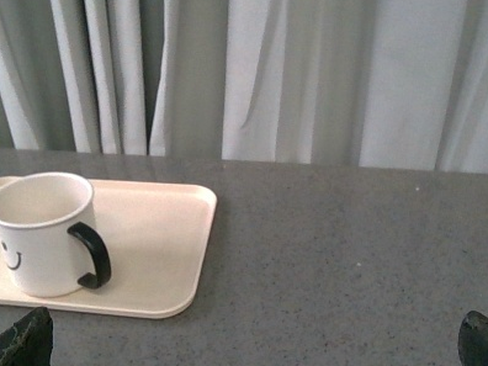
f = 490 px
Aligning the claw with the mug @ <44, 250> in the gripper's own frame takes 15.9 cm left and 17.3 cm down.
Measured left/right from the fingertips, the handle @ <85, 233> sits 12.3 cm left.
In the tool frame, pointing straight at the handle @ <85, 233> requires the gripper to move down.
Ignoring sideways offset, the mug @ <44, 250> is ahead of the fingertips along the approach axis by 27.9 cm.
